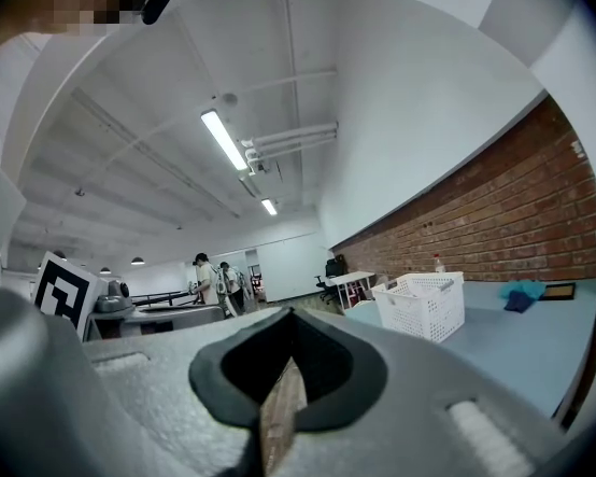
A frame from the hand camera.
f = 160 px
[request] Which is the more faraway one, point <197, 182> or point <425, 214>? Answer in JSON.
[reply] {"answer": "point <197, 182>"}
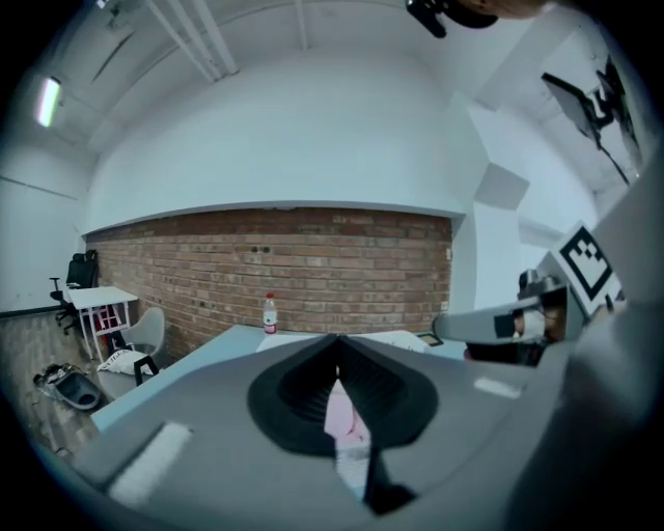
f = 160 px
[request] Which is the more faraway one, point <341, 275> or point <276, 191>? Answer in JSON.
[reply] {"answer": "point <341, 275>"}
